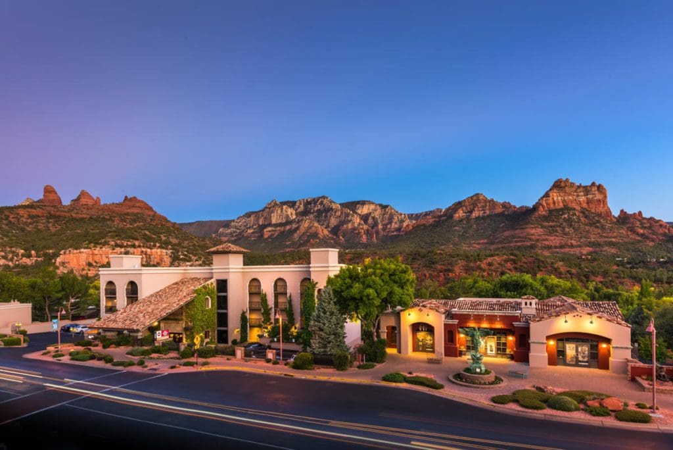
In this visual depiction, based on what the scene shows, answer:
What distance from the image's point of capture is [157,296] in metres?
48.7

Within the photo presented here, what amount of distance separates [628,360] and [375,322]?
21.9m

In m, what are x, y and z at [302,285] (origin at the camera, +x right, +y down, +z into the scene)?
(-4.05, 7.20, 46.31)

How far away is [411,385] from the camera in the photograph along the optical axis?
29.7 metres

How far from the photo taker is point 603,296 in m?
56.7

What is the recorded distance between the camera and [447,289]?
225ft

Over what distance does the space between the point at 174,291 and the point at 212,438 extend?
32.2 meters

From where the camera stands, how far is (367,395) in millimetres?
27812

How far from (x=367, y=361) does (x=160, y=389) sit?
59.9 feet

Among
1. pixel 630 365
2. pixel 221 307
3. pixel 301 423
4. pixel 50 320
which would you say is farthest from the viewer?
pixel 50 320

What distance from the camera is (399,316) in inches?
1646

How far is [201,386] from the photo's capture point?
30.2 metres

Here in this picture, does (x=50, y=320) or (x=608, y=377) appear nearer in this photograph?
(x=608, y=377)

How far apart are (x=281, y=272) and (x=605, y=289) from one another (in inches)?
2140

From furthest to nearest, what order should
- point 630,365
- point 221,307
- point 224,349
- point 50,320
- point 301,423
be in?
point 50,320 > point 221,307 > point 224,349 > point 630,365 > point 301,423

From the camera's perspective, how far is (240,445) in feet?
62.4

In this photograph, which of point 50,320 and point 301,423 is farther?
point 50,320

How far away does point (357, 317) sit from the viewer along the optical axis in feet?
132

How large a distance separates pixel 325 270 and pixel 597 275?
195 feet

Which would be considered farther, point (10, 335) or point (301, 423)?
point (10, 335)

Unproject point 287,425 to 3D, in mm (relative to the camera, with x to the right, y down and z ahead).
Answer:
(-2751, 11246, 21750)

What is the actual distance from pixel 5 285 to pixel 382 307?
64.2 meters

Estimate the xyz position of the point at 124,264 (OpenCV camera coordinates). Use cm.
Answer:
(-2887, 533, 5272)
